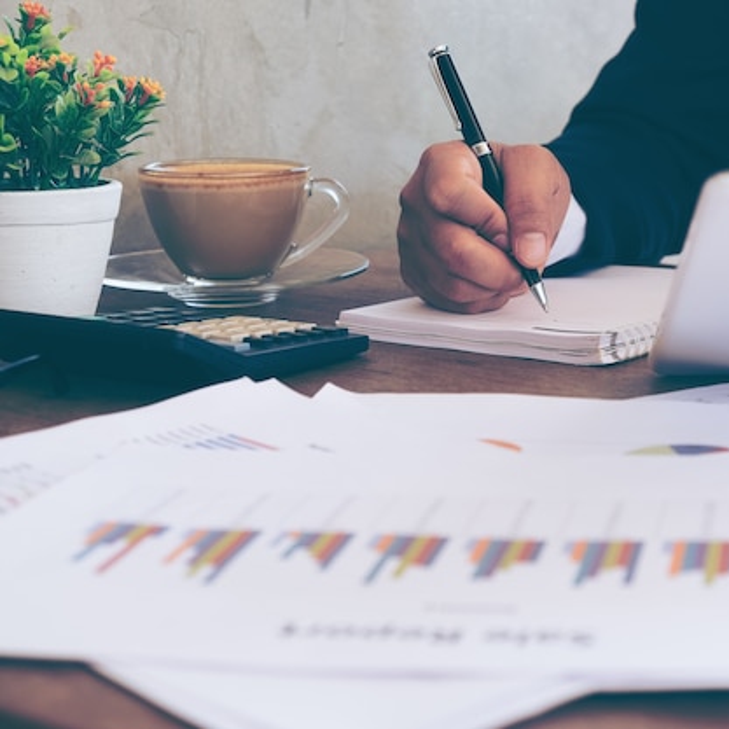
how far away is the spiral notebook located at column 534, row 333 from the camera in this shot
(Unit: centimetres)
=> 84.0 centimetres
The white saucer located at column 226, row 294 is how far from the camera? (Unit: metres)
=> 0.951 metres
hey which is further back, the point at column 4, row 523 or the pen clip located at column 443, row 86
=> the pen clip located at column 443, row 86
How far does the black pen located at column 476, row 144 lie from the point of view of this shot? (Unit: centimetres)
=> 93.5 centimetres
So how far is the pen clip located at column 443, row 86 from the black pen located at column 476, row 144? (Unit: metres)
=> 0.036 metres
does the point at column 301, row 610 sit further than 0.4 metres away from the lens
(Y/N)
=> Y
